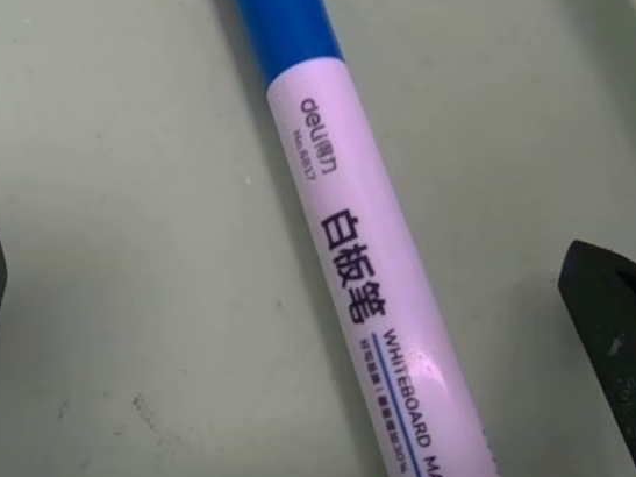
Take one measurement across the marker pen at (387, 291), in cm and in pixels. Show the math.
True size ~ 1.5 cm
Endpoints: (336, 309), (426, 279)
Size in the image = sqrt((426 - 336)**2 + (309 - 279)**2) = 95 px
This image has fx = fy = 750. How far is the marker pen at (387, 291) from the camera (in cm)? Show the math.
Depth = focal length * true size / size in the image = 750 * 1.5 / 95 = 11.8 cm
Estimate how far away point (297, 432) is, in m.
0.128
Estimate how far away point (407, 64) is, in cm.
14.9
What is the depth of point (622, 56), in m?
0.145
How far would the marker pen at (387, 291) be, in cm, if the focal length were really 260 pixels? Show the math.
Depth = focal length * true size / size in the image = 260 * 1.5 / 95 = 4.1 cm
